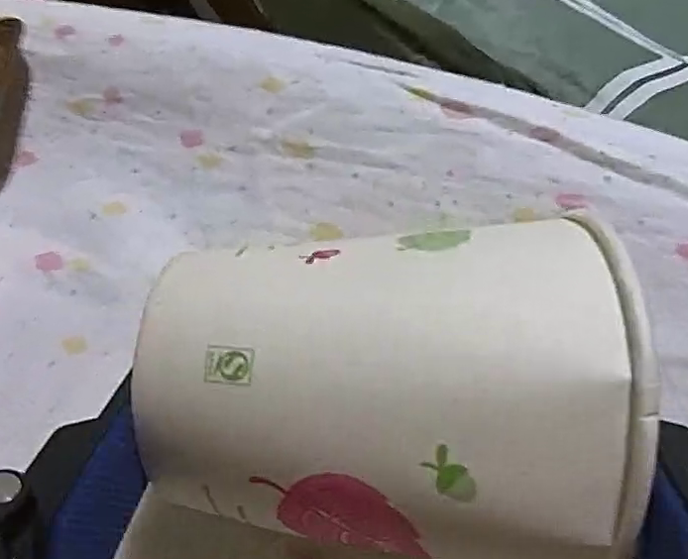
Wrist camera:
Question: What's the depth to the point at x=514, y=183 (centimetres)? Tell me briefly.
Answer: 18.6 cm or so.

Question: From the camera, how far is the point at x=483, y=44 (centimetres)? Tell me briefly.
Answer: 60.8 cm from the camera.

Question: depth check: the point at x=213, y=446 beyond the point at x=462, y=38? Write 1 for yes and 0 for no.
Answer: 0

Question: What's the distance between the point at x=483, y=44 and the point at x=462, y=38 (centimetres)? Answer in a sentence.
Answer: It comes to 3.0 cm.

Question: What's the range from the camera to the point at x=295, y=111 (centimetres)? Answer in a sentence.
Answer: The depth is 20.4 cm.

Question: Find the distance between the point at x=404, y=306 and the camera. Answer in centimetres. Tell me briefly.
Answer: Somewhere near 10.3 cm.

